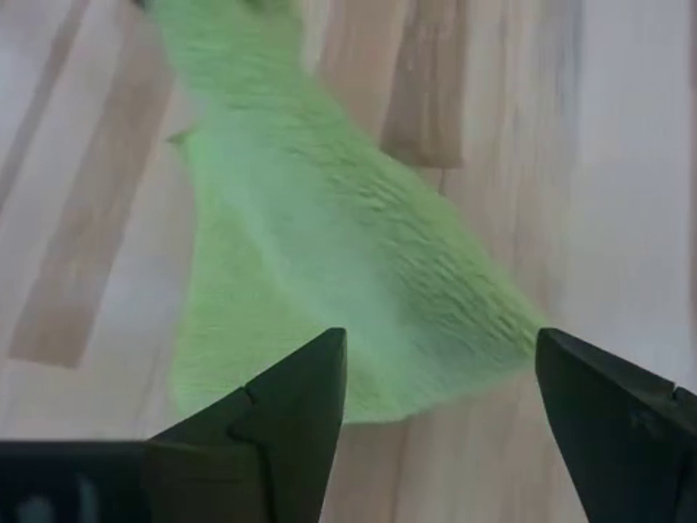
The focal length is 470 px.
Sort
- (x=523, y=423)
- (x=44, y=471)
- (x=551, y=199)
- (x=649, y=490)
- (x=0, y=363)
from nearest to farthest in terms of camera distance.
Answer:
(x=44, y=471), (x=649, y=490), (x=523, y=423), (x=551, y=199), (x=0, y=363)

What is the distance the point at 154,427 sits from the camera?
0.21m

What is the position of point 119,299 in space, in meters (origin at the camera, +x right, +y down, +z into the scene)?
(-0.111, 0.019, 0.244)

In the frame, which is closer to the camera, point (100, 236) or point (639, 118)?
point (639, 118)

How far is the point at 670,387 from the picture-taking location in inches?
2.75

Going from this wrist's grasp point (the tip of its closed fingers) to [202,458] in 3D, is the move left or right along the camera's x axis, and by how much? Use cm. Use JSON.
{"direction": "left", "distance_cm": 3.5}

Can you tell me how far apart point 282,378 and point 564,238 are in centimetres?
14.4

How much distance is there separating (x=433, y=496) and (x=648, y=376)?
118 mm

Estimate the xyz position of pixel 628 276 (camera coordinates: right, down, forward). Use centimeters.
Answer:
(10.6, 0.6, 16.9)

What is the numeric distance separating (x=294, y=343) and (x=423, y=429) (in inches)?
2.51

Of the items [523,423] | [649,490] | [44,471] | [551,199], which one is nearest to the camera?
[44,471]

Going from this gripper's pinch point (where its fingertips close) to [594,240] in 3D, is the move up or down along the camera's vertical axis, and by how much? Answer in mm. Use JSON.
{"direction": "up", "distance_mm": 28}

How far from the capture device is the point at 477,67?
219 millimetres

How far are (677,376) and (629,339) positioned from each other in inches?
0.77

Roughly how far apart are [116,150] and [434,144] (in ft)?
0.59

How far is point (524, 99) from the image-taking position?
0.21 m

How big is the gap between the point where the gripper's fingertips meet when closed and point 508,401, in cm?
8.1

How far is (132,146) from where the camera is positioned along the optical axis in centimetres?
27.5

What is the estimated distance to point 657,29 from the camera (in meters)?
0.20

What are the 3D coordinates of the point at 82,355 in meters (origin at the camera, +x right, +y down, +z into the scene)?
(-0.128, 0.045, 0.241)

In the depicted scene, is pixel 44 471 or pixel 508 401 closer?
pixel 44 471

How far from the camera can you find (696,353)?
0.15m

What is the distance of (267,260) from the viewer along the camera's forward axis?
21.4 cm

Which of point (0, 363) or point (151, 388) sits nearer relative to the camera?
point (151, 388)

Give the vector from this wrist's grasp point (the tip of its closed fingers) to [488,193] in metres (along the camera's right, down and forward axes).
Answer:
(0.038, -0.048, 0.091)

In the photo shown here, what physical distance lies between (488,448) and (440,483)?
0.071 feet

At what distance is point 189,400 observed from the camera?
21.2 cm
